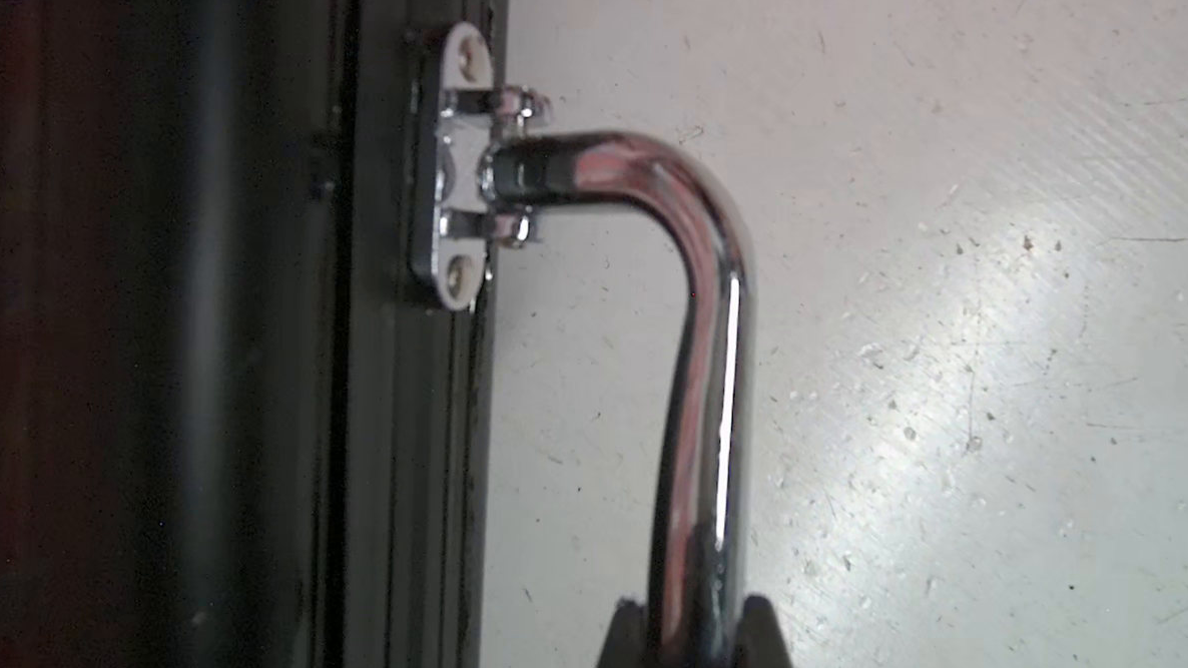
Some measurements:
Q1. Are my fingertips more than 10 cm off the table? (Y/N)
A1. N

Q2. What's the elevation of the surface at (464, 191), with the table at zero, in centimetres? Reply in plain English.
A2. Measured up from the table, the surface at (464, 191) is at 8.7 cm.

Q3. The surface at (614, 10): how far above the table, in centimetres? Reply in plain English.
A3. Measured up from the table, the surface at (614, 10) is at 0.0 cm.

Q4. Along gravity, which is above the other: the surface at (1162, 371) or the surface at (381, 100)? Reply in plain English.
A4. Of the surface at (1162, 371) and the surface at (381, 100), the surface at (381, 100) is higher.

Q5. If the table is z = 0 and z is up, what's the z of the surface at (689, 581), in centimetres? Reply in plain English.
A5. The surface at (689, 581) is 10.2 cm above the table.

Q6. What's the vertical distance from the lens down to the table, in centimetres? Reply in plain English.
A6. The camera is 17.9 cm above the table.

